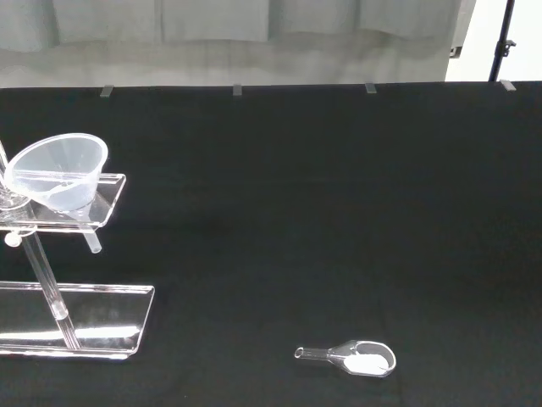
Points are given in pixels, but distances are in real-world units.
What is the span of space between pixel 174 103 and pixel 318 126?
0.926 feet

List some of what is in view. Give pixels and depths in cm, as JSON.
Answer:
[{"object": "funnel", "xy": [57, 171], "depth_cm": 48.9}]

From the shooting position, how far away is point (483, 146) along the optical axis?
880 mm

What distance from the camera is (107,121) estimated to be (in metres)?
0.940

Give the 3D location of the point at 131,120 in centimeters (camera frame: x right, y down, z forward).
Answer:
(-25.7, -15.2, 94.2)

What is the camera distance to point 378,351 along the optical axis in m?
0.556

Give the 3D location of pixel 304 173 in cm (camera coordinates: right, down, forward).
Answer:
(4.9, -4.9, 82.1)

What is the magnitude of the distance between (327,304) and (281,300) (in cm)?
5.5

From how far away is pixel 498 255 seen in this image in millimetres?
684

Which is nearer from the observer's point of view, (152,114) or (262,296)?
(262,296)

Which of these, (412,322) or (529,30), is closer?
(412,322)

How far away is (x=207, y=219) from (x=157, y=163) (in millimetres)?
166

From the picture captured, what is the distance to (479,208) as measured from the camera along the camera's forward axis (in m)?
0.756

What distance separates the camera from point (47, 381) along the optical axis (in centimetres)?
54.2

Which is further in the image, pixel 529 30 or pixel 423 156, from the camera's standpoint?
pixel 529 30

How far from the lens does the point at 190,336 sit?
0.584 meters

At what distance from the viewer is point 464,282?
0.648 meters

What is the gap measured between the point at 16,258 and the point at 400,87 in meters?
0.756
